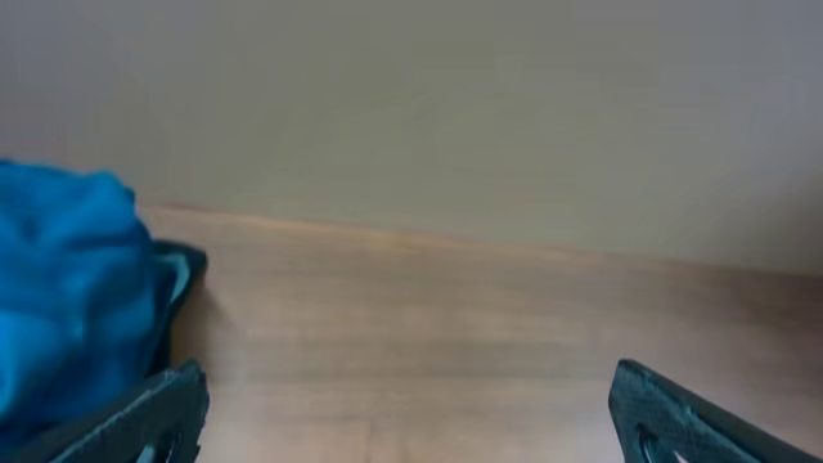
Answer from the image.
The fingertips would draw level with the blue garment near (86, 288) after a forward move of 6.5 inches.
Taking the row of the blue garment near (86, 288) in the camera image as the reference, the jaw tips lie below it.
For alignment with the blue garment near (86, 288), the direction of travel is left.
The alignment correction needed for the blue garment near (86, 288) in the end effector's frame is 8.7 inches to the left and 3.4 inches down.
